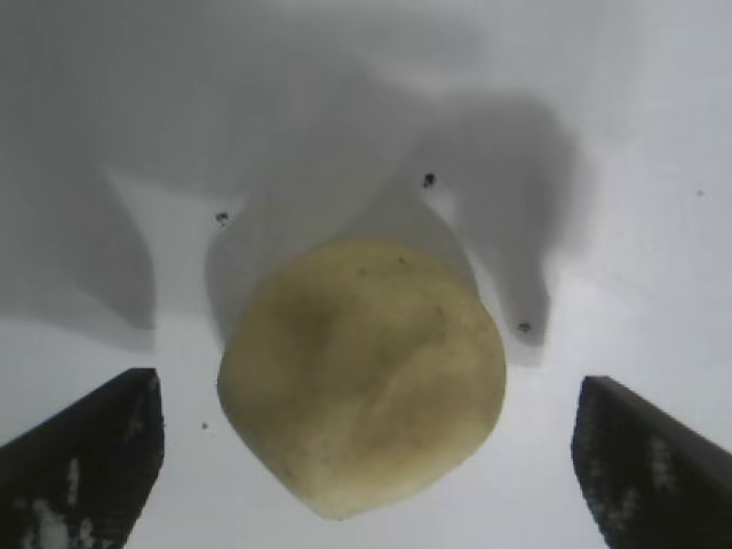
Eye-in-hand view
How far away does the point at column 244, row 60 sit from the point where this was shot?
11.8 centimetres
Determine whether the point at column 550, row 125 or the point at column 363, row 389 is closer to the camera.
the point at column 363, row 389
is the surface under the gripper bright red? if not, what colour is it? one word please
white
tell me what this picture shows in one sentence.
a rounded, pale yellowish lump with a blunt point sits on a white surface with a few dark specks, with dark gripper fingers at the bottom corners.
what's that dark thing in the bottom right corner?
that looks like one of the gripper's fingers.
